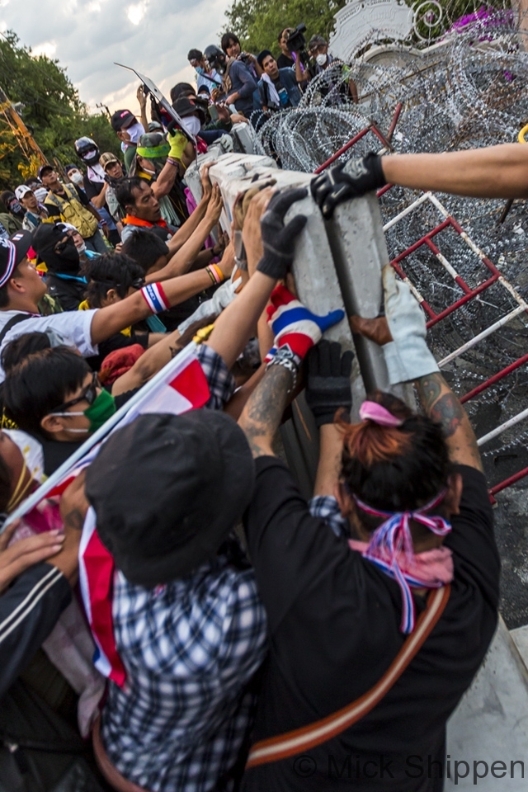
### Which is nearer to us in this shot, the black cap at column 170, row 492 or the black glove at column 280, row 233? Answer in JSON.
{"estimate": "black cap"}

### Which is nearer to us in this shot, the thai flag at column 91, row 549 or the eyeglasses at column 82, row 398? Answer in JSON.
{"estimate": "thai flag"}

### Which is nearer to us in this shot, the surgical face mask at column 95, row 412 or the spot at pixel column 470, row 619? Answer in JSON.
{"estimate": "spot at pixel column 470, row 619"}

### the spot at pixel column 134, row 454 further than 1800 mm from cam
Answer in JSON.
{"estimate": false}

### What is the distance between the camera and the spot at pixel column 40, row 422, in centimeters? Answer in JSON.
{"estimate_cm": 115.8}

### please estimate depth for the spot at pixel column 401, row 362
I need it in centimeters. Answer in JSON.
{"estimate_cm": 113.3}

